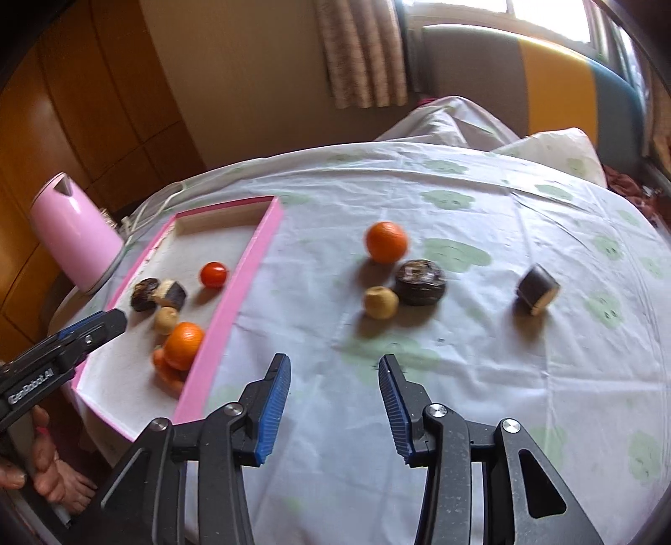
Question: How far off is the surface at (211,125) from whoever took this picture?
a: 197 centimetres
b: 317 centimetres
c: 122 centimetres
Answer: c

Question: How far off is the surface at (182,143) from whoever took this picture?
a: 86 centimetres
b: 59 centimetres
c: 126 centimetres
d: 40 centimetres
Answer: c

Question: How far off is the surface at (472,353) from whoever took this picture?
a: 16 centimetres
b: 76 centimetres
c: 167 centimetres
d: 35 centimetres
Answer: a

Question: How far off is the surface at (234,184) from whoever took this picture?
a: 42 centimetres
b: 22 centimetres
Answer: a

Question: How far off is the surface at (430,365) from whoever took this picture?
a: 31 centimetres
b: 60 centimetres
c: 16 centimetres
d: 8 centimetres
Answer: c

Question: How far off is the surface at (241,426) from whoever took this picture?
a: 2 centimetres
b: 7 centimetres
c: 3 centimetres
Answer: b

